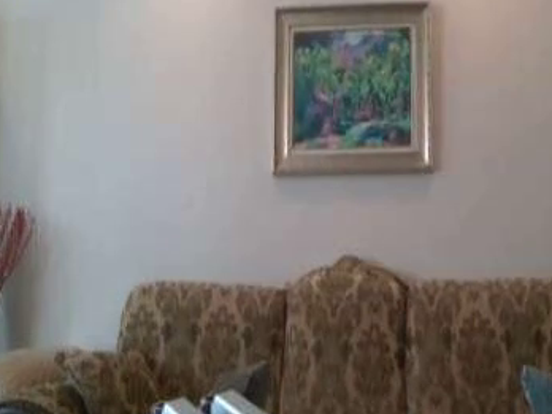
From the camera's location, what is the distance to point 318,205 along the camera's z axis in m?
2.549

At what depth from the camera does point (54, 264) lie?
9.321 feet

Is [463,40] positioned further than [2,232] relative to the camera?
No

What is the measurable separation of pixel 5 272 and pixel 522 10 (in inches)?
108.18

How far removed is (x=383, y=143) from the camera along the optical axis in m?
2.500

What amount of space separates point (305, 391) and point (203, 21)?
1.530 meters

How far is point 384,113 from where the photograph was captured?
250.6cm

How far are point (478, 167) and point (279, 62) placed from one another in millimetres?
1064

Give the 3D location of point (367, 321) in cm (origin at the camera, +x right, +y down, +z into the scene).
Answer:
(39.1, 36.2, 215.1)

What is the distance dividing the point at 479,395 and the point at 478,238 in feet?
2.060

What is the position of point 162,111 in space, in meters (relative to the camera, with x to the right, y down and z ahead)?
(-0.566, -0.369, 2.787)

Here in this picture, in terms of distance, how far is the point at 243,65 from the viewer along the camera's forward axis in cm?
271.0

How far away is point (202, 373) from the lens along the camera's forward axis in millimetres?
2247

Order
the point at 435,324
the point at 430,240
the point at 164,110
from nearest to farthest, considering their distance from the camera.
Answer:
the point at 435,324
the point at 430,240
the point at 164,110

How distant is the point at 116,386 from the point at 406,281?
128.6 centimetres

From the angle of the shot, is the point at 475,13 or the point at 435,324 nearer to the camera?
the point at 435,324

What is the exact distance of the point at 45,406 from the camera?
181.6 cm

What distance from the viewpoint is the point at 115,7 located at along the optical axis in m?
2.911

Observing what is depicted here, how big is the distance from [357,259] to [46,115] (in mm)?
1746

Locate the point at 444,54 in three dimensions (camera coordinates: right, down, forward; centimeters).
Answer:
(84.1, -57.0, 246.1)

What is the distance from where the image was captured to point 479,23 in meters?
2.433

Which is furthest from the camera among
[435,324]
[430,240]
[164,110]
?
[164,110]
